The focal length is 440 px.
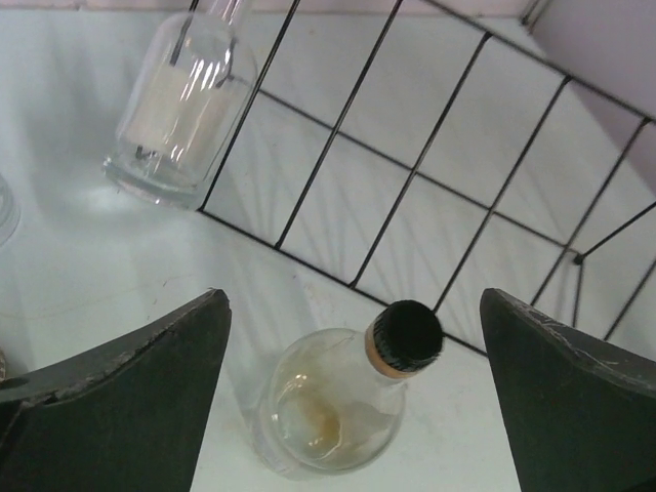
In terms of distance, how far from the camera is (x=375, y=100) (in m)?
0.621

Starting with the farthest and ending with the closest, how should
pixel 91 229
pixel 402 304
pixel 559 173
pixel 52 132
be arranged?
pixel 559 173 → pixel 52 132 → pixel 91 229 → pixel 402 304

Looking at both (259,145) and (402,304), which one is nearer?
(402,304)

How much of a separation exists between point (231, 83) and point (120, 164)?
0.390ft

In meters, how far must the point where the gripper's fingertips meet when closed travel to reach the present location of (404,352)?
0.037

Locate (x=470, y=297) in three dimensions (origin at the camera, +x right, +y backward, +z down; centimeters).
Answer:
(16.4, -49.4, 5.9)

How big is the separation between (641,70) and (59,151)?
871 mm

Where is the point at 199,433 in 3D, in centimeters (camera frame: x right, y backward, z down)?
(-3.5, -12.4, 5.2)

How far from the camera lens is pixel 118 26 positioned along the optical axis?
1.885 feet

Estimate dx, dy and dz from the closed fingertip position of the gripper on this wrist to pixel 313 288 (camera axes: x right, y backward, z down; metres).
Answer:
(-0.022, -0.305, 0.026)

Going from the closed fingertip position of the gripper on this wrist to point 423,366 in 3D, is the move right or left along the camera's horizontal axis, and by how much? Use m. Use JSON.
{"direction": "right", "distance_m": 0.030}

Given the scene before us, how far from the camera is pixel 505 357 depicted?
120 millimetres

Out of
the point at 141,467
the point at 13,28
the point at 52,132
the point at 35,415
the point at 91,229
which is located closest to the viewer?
the point at 35,415

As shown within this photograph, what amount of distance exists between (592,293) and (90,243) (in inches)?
22.70

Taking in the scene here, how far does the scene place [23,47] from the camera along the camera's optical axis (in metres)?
0.522

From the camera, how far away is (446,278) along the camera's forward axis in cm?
50.0

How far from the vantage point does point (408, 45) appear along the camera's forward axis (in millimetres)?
709

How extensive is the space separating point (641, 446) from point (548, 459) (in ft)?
0.118

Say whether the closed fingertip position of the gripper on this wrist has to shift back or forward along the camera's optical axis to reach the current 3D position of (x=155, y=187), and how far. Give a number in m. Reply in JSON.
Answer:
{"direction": "forward", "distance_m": 0.244}

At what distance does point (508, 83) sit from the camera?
2.385ft

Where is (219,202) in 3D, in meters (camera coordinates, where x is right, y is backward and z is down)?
(-0.115, -0.480, -0.047)

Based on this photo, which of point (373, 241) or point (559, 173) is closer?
point (373, 241)

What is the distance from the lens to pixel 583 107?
0.750 m

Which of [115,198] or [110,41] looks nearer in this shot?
[115,198]

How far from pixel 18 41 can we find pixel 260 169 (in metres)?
0.313

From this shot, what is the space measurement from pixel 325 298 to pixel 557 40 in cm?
76.1

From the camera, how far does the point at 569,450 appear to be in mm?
83
